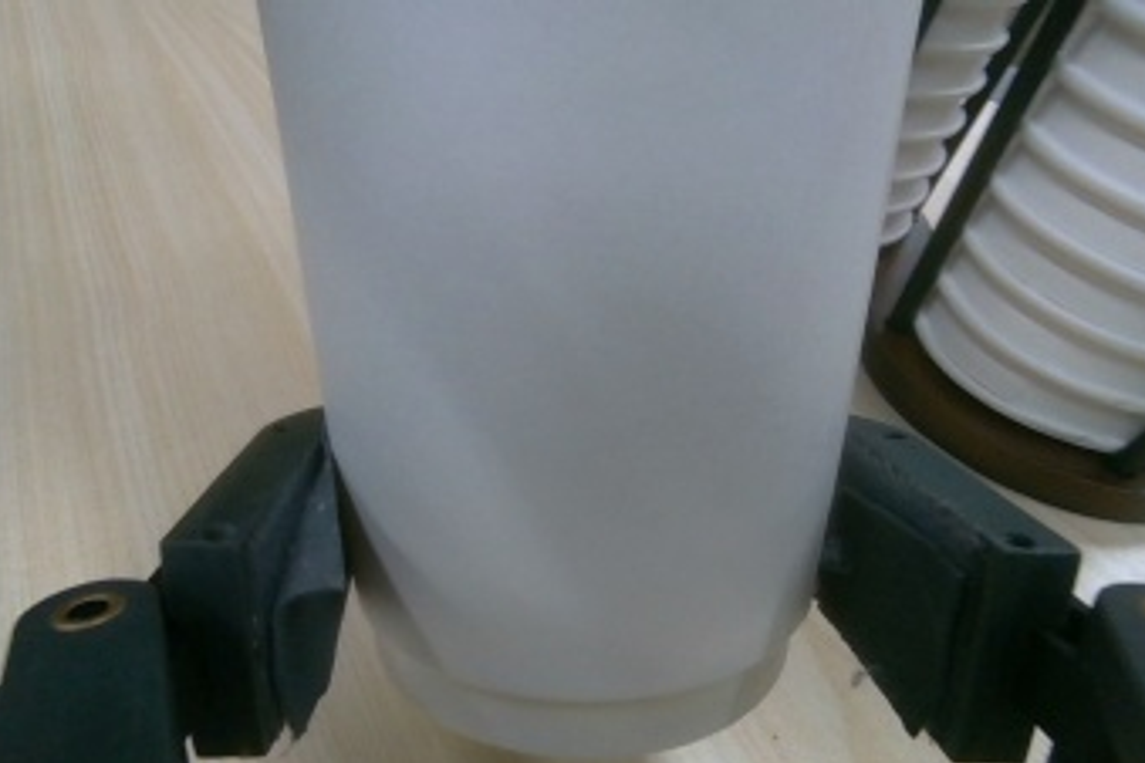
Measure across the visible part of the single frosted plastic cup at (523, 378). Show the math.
Actual span: about 5.2 cm
Opposite edges: (322, 378), (852, 378)
Apparent span = 852 - 322 = 530 px
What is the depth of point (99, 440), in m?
0.17
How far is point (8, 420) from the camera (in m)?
0.17
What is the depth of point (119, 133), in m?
0.28
